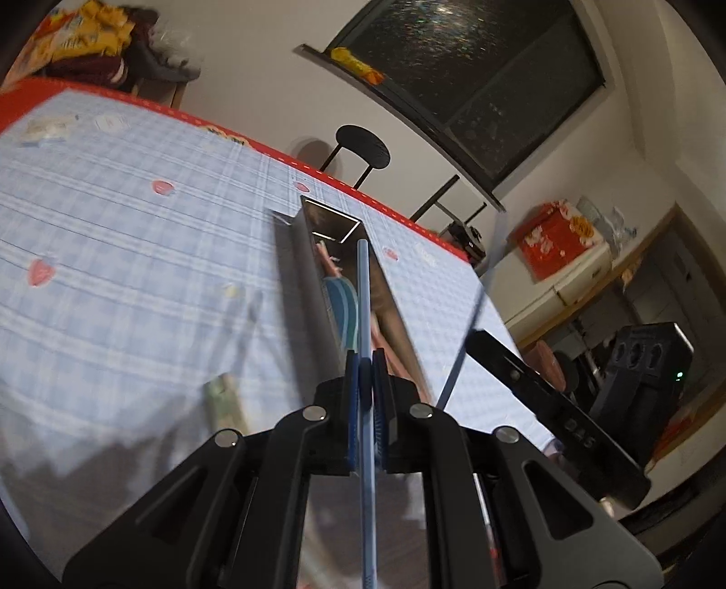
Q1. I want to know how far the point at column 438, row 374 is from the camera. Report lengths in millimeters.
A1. 344

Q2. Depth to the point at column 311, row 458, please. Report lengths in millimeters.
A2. 64

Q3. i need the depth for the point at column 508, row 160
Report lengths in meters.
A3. 1.558

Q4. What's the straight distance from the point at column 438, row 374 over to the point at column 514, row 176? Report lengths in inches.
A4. 70.7

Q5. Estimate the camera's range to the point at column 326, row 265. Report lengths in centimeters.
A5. 31.0

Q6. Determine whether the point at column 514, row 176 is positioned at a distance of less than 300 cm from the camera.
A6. Yes

